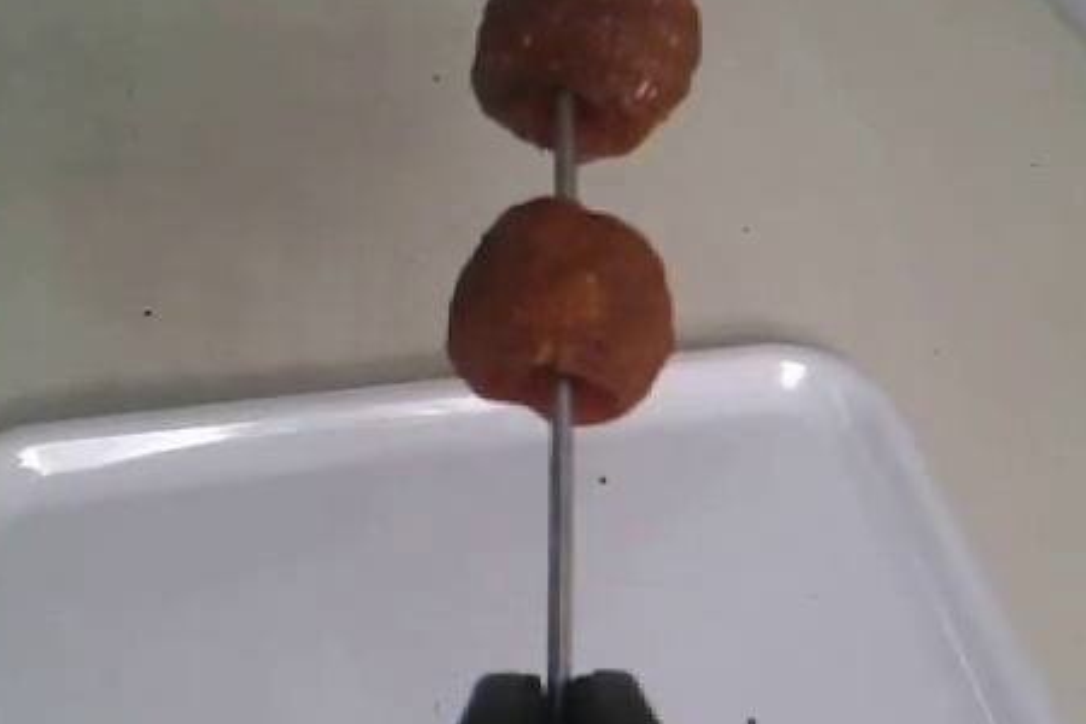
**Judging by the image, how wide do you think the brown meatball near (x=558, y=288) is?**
About 0.9 in.

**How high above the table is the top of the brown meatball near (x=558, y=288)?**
About 7.3 in.

